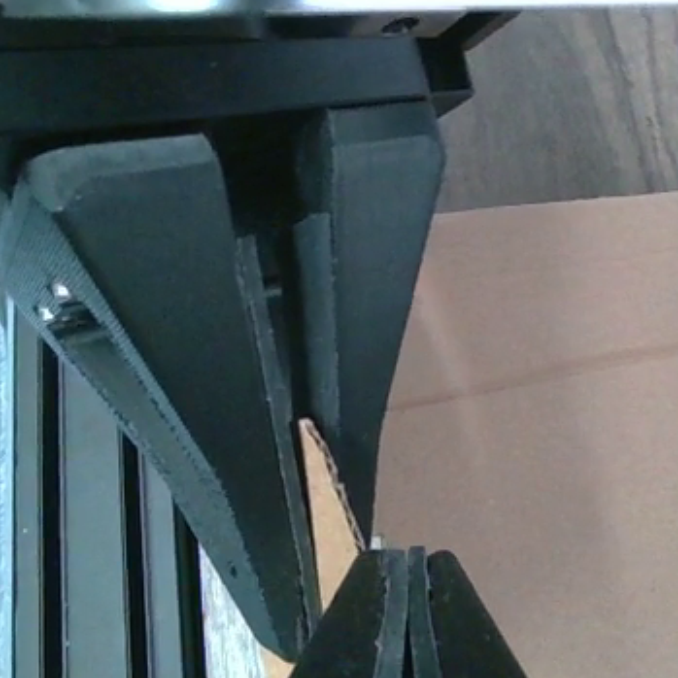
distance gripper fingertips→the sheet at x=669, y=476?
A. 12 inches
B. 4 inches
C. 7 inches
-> C.
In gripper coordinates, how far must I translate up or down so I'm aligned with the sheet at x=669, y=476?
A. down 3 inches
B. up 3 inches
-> A.
